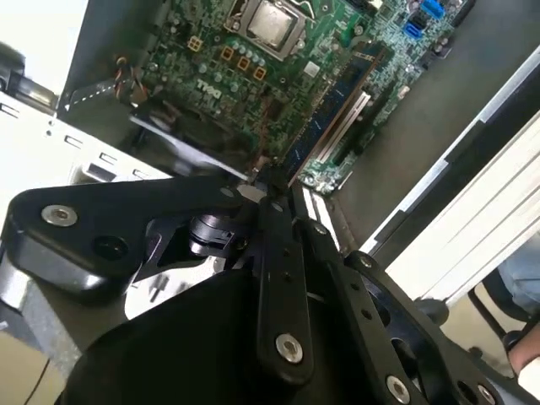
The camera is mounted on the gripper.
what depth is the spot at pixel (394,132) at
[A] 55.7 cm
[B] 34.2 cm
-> [B] 34.2 cm
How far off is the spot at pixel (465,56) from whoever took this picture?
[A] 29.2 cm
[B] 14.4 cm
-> [A] 29.2 cm
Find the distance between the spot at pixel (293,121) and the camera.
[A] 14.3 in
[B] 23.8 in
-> [A] 14.3 in
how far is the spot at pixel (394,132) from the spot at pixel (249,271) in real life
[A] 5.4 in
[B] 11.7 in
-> [B] 11.7 in
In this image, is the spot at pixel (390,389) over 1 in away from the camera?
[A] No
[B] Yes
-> [B] Yes
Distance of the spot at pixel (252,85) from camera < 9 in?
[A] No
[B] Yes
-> [A] No
